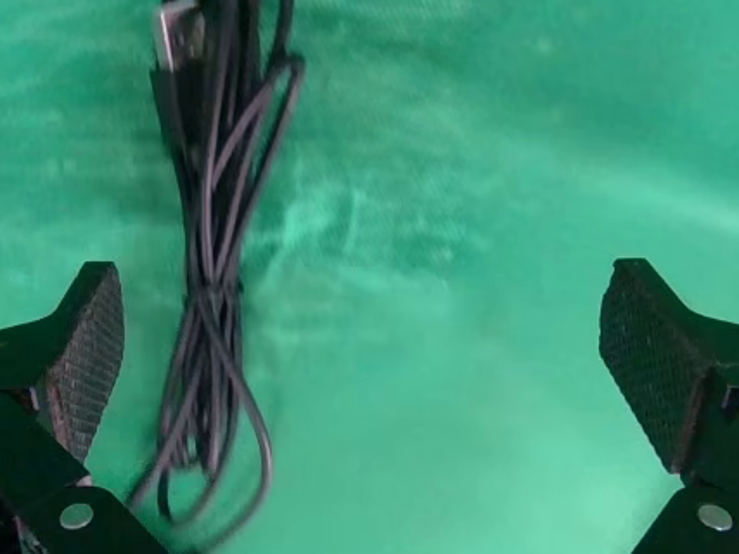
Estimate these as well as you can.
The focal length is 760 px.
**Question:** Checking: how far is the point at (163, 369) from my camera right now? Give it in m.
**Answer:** about 0.204 m

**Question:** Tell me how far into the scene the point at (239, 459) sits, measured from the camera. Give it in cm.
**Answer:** about 22.3 cm

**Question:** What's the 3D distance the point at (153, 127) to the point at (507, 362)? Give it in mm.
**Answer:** about 124 mm

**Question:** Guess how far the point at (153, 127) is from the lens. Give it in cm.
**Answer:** about 17.6 cm

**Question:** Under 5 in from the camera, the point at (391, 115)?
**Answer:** no

